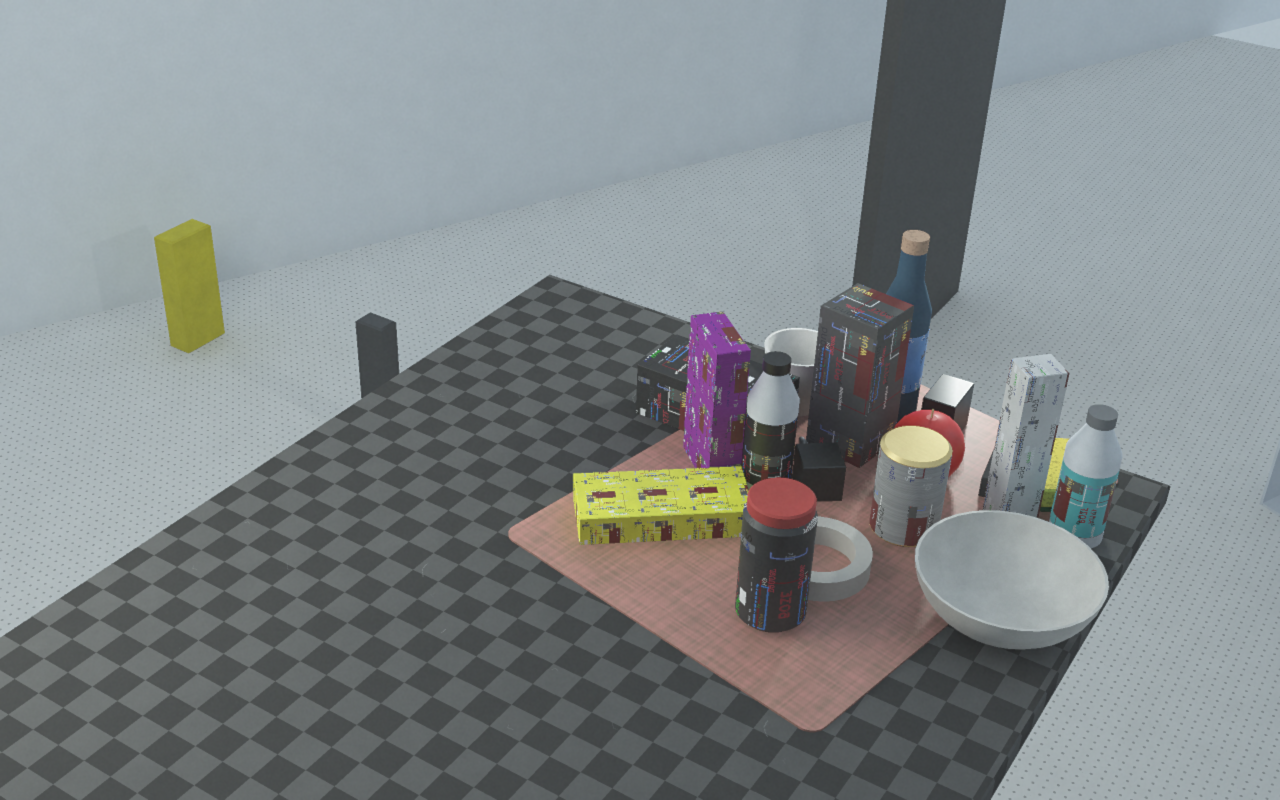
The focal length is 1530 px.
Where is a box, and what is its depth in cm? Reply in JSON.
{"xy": [659, 505], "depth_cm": 160.4}
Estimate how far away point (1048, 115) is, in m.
4.933
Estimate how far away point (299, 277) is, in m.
3.857
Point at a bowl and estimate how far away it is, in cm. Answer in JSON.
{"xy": [1010, 578], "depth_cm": 156.4}
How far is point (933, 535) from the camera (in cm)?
154.7
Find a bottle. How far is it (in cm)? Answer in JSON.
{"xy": [1088, 477], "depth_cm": 157.2}
